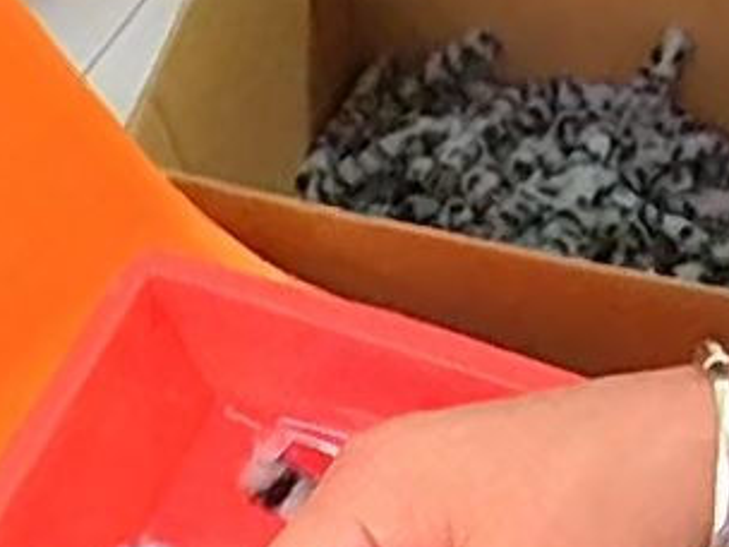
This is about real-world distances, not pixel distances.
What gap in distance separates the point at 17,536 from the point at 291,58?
44.2 centimetres

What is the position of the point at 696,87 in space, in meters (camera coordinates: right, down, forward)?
(0.237, -0.133, 0.952)

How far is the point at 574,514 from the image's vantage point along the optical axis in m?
0.31

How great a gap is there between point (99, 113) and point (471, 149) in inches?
15.75

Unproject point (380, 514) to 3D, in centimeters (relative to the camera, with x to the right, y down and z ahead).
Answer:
(0.4, 5.5, 31.8)

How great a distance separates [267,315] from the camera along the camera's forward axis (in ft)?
1.68

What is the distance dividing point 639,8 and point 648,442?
0.65 meters

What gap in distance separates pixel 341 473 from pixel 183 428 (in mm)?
258

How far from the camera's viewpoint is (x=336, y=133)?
0.99 metres

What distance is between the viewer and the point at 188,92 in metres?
0.77

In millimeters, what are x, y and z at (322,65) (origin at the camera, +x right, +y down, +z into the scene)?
(-27, -143, 956)

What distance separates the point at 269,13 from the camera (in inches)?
33.83

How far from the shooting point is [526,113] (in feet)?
3.10

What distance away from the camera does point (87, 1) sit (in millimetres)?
1154

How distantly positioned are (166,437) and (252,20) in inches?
13.47

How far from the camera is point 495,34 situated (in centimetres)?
95.5

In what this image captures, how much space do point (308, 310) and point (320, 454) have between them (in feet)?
0.28

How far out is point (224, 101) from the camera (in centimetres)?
81.5
